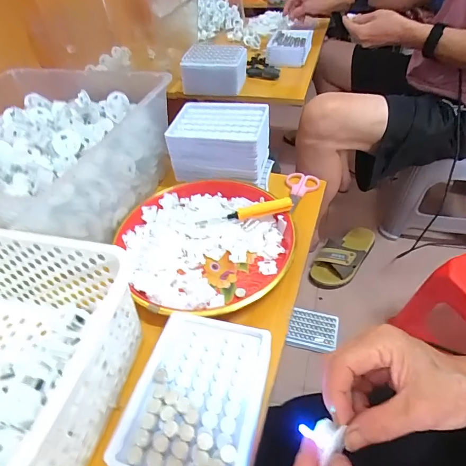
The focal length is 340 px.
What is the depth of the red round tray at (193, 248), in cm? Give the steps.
Endpoints: (113, 243), (294, 243)
Actual size ~ 22.8 cm
Size in pixels = 294 - 113 = 181 px
Distance = focal length * actual size / size in pixels = 340 * 22.8 / 181 = 42.8 cm
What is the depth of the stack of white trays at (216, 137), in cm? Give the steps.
Endpoints: (165, 140), (269, 140)
Actual size ~ 15.8 cm
Size in pixels = 269 - 165 = 104 px
Distance = focal length * actual size / size in pixels = 340 * 15.8 / 104 = 51.7 cm
